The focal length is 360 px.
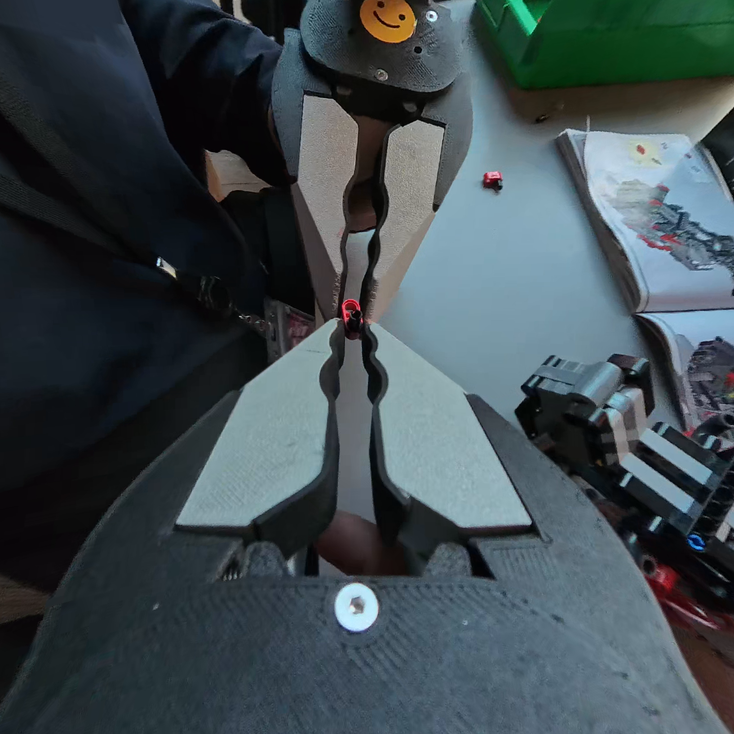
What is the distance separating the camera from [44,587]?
330 mm

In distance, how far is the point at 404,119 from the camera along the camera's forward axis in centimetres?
16.6

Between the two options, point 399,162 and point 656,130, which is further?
point 656,130

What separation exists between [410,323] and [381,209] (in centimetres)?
11.4

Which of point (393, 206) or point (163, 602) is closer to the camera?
point (163, 602)

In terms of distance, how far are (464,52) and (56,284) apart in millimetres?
468

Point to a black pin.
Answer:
(356,315)

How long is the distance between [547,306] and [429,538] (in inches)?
9.85

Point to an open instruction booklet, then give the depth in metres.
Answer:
[670, 226], 0.294 metres

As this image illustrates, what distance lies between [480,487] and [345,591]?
3.4 centimetres

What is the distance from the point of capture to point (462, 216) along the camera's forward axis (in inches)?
12.02

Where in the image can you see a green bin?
(624,11)

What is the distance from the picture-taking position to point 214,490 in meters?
0.07

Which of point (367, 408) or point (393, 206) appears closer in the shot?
point (393, 206)

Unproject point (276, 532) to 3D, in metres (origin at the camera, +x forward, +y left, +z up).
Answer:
(0.066, 0.017, -0.030)

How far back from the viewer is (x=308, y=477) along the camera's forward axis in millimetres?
73

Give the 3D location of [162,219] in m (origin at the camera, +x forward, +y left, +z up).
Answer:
(0.221, 0.129, 0.093)

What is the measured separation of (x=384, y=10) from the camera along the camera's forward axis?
0.16 m

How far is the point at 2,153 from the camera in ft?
0.49

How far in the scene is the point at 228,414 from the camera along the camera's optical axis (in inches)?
3.44
